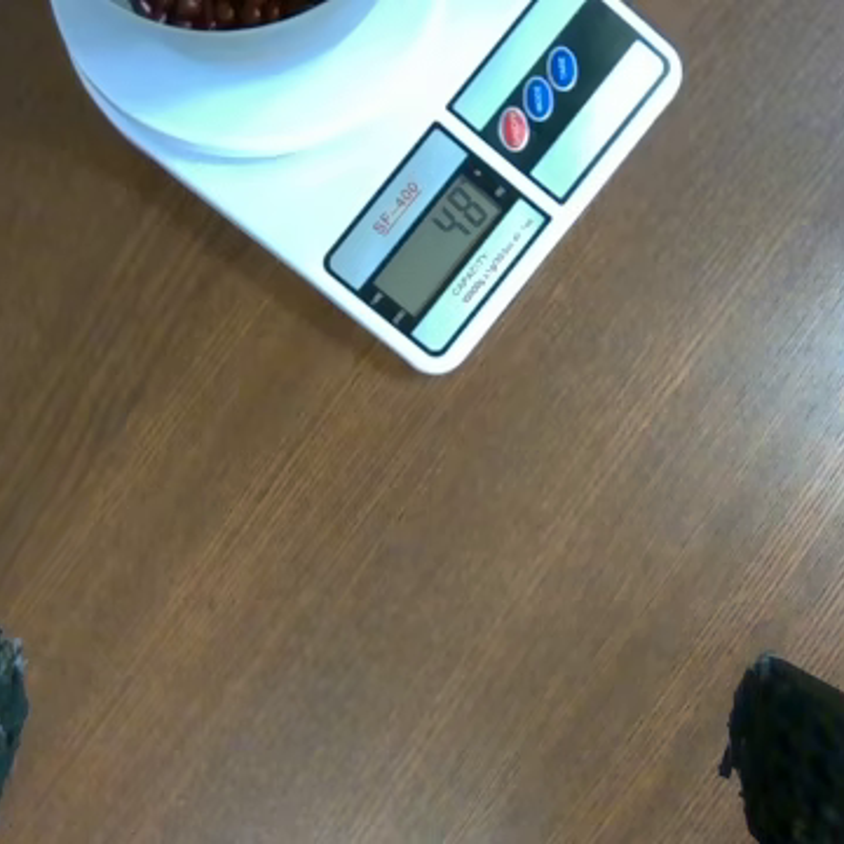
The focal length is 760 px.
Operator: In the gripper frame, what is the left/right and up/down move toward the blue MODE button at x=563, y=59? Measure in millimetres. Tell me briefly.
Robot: Go 65 millimetres right and 70 millimetres up.
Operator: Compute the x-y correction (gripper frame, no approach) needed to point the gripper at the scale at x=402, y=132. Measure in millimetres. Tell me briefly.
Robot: Move the gripper 5 millimetres right and 46 millimetres up.
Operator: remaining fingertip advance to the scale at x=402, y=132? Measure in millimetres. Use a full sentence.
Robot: Along where the gripper points, the separation between its tips and the scale at x=402, y=132 is 225 millimetres.
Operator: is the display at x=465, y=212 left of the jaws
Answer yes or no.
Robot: no
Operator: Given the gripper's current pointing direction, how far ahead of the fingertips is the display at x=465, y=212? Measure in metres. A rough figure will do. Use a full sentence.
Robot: Along the gripper's pointing direction, the display at x=465, y=212 lies ahead of the fingertips by 0.21 metres.
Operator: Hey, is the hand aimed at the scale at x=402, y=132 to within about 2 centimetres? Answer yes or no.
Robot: no
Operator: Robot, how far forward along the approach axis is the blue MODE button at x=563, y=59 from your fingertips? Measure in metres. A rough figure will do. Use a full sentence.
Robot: The gripper's remaining advance to be level with the blue MODE button at x=563, y=59 is 0.24 metres.
